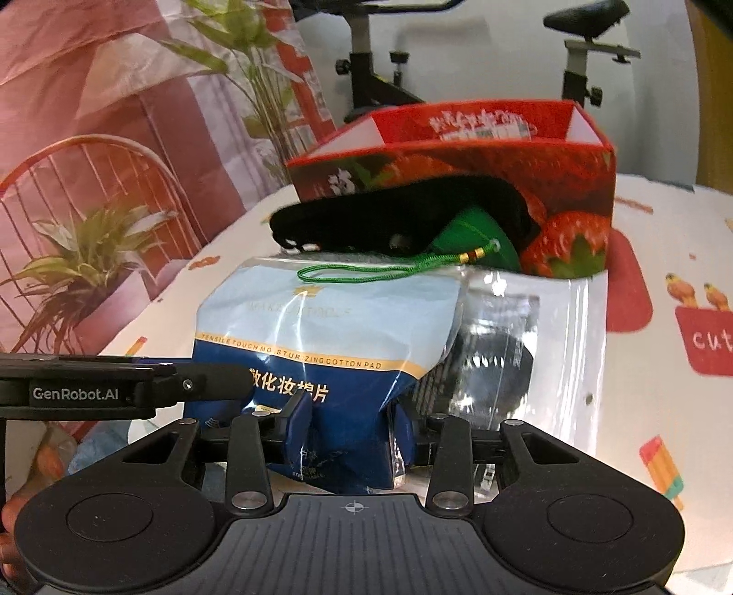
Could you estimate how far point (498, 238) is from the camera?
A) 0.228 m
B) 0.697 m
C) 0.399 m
A) 0.228 m
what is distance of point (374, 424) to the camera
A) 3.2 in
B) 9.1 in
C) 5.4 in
C) 5.4 in
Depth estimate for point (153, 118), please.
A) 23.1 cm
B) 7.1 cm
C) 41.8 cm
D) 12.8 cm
C) 41.8 cm
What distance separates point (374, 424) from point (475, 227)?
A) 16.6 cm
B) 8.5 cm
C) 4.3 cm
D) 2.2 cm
A) 16.6 cm
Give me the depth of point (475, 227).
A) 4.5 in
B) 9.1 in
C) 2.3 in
B) 9.1 in
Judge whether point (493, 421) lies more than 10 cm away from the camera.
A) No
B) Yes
B) Yes
